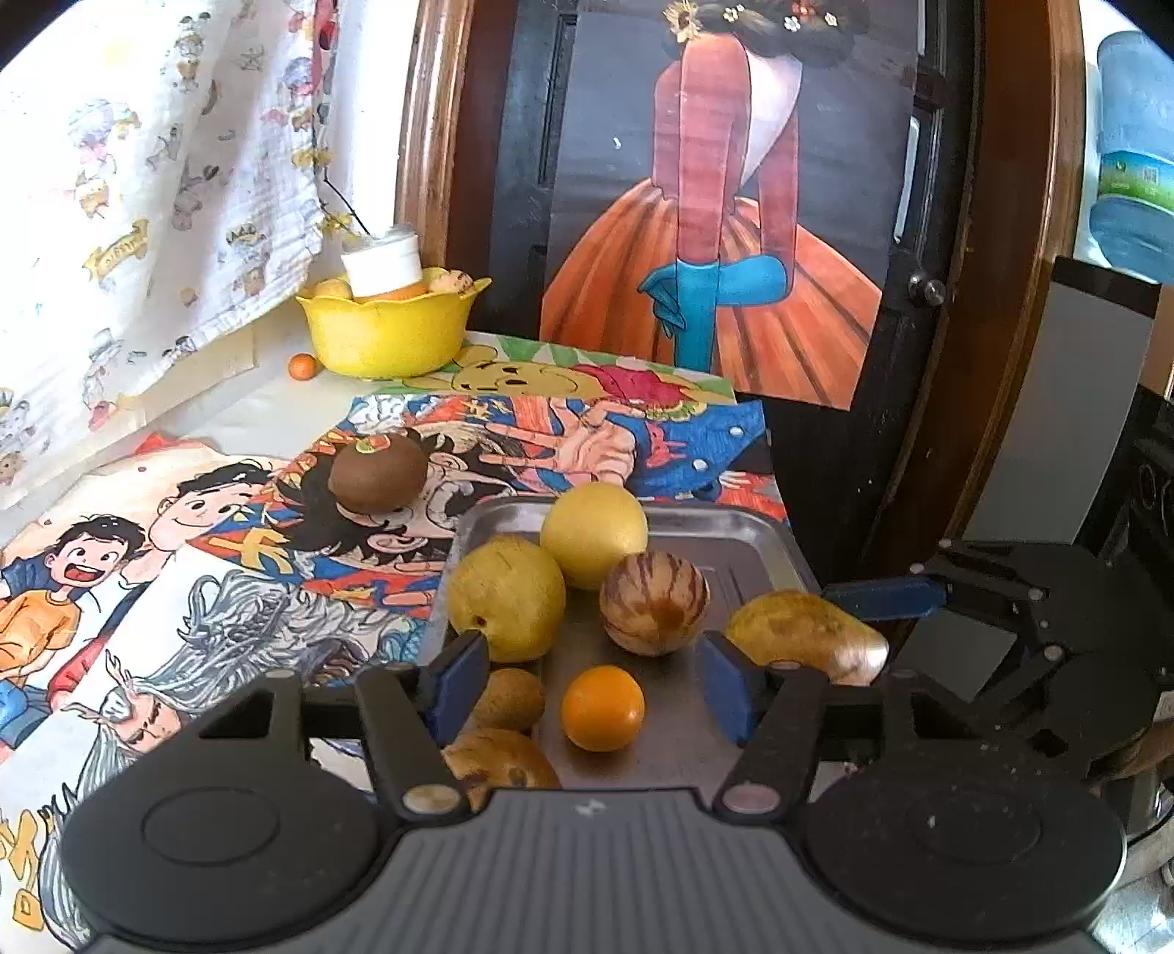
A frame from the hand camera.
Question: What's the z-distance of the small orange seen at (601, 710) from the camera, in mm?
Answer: Close to 199 millimetres.

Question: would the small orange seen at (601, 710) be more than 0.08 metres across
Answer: Nope

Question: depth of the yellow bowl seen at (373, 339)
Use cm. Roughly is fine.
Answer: It's 49 centimetres away.

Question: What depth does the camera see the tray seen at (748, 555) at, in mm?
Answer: Somewhere near 335 millimetres.

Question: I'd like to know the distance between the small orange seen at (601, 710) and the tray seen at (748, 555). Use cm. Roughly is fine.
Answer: Close to 17 centimetres.

